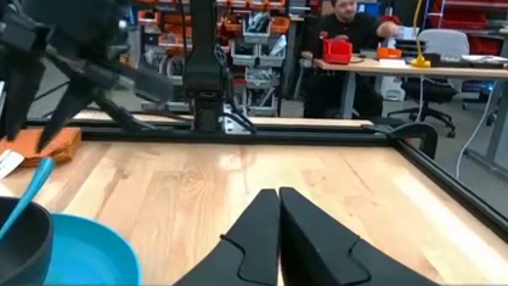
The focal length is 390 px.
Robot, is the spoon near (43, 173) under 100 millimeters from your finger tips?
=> nope
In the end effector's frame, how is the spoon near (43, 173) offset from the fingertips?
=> left by 186 millimeters, down by 99 millimeters and forward by 223 millimeters
